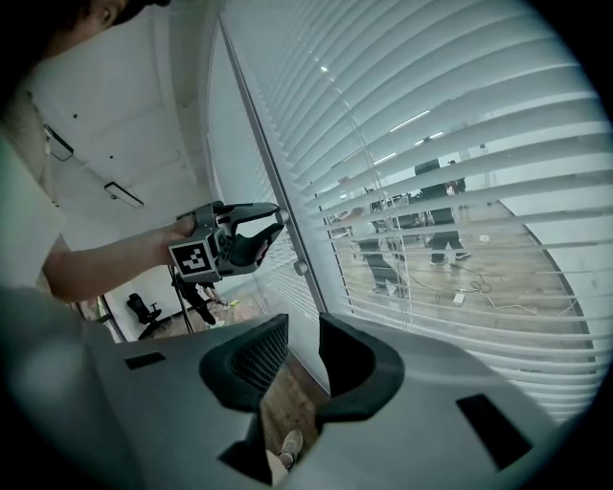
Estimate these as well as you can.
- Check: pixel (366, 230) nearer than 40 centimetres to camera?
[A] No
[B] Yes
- B
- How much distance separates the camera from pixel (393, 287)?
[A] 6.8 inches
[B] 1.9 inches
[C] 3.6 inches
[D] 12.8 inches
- A
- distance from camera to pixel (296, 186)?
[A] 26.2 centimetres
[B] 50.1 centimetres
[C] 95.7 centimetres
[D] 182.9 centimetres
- A
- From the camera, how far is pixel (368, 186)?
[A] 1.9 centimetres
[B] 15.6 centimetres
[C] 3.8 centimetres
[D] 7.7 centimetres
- B
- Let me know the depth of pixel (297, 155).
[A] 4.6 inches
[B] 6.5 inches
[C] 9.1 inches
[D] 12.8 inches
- C
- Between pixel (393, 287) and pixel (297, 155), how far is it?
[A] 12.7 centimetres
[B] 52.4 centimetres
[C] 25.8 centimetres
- C
